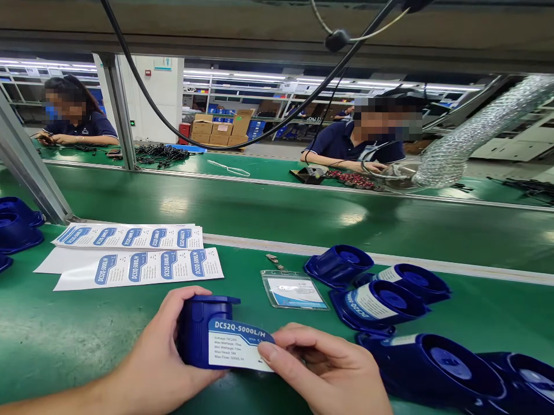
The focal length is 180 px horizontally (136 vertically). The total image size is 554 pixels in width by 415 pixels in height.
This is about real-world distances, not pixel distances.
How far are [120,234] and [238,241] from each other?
0.904 ft

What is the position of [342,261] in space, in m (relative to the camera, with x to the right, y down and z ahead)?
(0.101, 0.124, 0.397)

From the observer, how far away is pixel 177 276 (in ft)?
0.961

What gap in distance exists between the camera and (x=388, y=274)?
427 mm

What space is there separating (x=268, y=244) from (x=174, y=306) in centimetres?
30.5

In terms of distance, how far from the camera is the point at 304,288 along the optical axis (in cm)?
39.5

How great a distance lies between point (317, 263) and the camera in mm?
443

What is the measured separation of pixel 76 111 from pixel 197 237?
47.79 inches

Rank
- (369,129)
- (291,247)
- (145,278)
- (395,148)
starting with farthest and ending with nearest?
(395,148) > (369,129) > (291,247) > (145,278)

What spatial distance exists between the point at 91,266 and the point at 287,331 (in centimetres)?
32.9

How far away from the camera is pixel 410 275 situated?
16.69 inches

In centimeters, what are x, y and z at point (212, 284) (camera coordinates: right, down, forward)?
(-10.7, 18.5, 31.3)

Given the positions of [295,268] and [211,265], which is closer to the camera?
[211,265]

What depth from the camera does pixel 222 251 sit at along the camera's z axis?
0.393 m

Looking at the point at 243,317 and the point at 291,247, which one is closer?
the point at 243,317

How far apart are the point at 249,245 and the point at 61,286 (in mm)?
386

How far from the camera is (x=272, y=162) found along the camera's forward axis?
113.1 centimetres

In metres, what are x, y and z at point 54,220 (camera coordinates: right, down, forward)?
(-0.497, 0.043, 0.254)

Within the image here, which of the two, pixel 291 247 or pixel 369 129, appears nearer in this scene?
pixel 291 247

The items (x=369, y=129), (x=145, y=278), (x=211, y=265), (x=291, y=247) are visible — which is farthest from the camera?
(x=369, y=129)

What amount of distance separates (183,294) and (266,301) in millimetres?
172

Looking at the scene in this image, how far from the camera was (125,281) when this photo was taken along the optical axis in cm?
24.3

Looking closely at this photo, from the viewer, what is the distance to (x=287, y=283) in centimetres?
39.0
